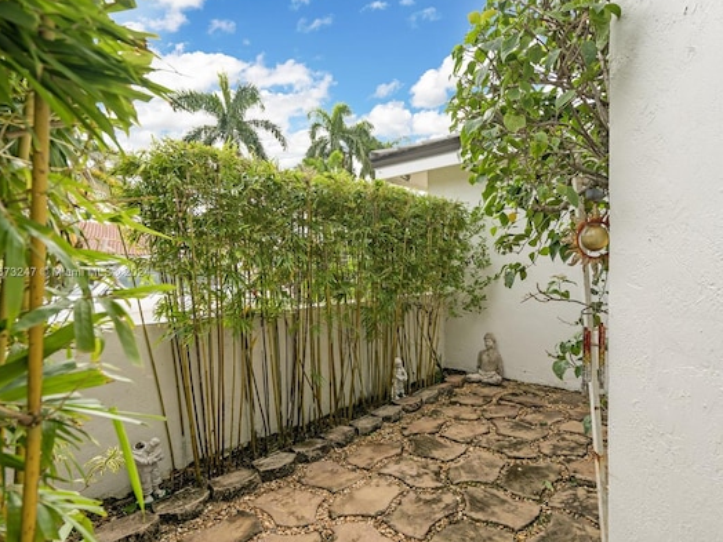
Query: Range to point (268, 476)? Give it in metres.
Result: 3.010 m
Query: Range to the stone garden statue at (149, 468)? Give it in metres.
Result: 2.663 m
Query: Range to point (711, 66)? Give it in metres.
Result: 1.420 m
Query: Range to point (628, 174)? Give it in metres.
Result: 1.642 m
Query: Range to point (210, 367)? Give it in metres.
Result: 2.999 m
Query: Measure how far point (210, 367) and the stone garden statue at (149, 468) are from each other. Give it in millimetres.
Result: 626 mm
